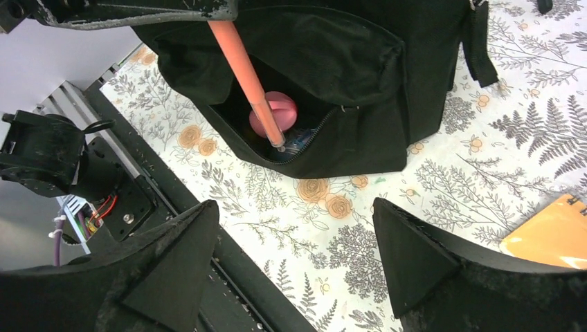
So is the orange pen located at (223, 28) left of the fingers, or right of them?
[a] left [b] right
a
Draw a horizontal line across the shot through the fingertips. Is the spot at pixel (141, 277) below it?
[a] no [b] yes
b
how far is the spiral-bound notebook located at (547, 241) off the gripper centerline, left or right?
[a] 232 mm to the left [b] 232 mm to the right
b
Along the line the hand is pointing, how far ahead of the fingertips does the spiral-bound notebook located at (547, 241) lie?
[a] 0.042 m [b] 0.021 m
a
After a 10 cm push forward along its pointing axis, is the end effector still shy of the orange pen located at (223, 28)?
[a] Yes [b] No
b
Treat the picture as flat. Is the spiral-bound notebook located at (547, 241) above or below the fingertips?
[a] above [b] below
b
